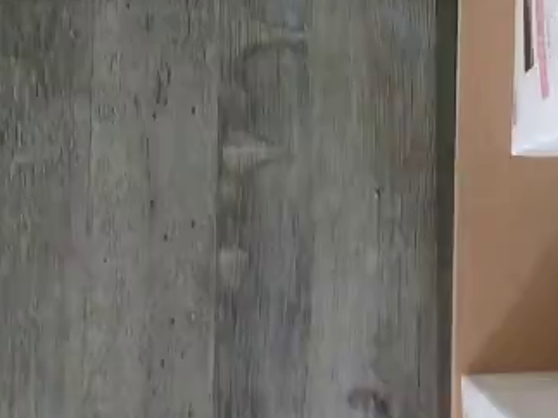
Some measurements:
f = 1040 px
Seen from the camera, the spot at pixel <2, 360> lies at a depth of 44.5 cm.
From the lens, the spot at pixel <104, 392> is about 44.4 cm away.
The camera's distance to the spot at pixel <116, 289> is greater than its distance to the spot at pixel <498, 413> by 15.6 cm.
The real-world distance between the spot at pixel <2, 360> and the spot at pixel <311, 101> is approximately 16.9 cm.
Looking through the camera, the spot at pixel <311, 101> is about 44.6 cm away.
